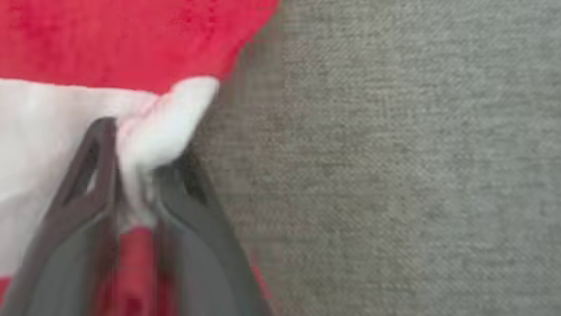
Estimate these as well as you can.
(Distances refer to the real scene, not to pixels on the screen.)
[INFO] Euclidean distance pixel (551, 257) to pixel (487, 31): 4.4 centimetres
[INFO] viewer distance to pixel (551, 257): 10.4 centimetres
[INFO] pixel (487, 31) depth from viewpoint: 10.9 centimetres
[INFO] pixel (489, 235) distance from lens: 10.5 centimetres
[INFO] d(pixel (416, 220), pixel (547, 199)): 2.3 centimetres
